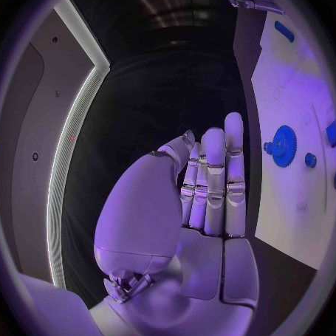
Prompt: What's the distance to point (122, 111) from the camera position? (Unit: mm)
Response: ~777 millimeters

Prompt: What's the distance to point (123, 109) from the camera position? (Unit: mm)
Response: ~781 millimeters

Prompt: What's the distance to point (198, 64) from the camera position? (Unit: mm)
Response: ~654 millimeters

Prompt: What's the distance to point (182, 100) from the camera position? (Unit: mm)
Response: ~624 millimeters

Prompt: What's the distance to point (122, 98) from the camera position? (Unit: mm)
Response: ~822 millimeters

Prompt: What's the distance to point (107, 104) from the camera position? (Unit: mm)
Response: ~884 millimeters

